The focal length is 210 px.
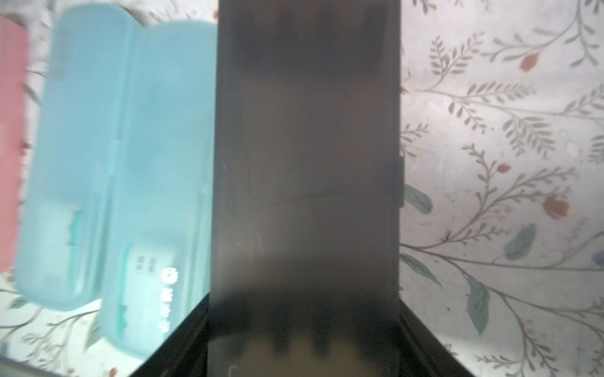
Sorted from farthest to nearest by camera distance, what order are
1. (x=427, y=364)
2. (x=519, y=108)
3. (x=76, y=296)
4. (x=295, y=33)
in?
(x=76, y=296) → (x=519, y=108) → (x=295, y=33) → (x=427, y=364)

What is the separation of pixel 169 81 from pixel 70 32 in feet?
0.326

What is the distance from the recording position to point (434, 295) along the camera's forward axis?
12.9cm

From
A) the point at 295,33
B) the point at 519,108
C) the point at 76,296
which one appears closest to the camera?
the point at 295,33

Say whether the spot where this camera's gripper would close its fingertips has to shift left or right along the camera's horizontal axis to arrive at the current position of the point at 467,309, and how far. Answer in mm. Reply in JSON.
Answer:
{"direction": "right", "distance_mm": 100}

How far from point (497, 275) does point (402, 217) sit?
6.0 centimetres

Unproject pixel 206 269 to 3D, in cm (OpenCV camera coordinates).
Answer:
(-6.1, 5.1, 14.0)

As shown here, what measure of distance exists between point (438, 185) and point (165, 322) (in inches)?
7.58

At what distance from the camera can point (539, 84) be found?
0.413 ft

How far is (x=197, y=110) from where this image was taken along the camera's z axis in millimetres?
152

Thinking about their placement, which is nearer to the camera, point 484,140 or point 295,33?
point 295,33

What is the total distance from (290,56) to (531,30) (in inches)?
6.17

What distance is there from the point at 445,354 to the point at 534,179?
0.122 m

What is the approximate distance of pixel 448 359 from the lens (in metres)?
0.061

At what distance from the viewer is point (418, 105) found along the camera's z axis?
0.137 m

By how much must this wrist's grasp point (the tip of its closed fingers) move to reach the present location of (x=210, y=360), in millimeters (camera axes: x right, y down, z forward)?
(-34, 10, -17)

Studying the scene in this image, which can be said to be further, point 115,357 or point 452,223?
point 115,357

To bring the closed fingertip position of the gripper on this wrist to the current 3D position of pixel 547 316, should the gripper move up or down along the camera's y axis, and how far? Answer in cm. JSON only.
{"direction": "down", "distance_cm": 1.8}

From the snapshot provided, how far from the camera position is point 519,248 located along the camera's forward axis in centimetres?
12.3

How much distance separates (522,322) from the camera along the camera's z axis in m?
0.121

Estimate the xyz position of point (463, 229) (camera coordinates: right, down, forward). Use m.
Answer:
(0.100, 0.025, 0.128)

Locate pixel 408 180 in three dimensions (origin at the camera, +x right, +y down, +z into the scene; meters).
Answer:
(0.070, -0.003, 0.135)

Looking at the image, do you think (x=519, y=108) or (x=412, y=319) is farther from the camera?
(x=519, y=108)

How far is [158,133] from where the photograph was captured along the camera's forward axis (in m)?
0.153

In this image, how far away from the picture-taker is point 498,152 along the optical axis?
0.127 m

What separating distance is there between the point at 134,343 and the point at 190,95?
0.163 meters

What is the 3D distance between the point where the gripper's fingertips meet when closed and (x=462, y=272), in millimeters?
103
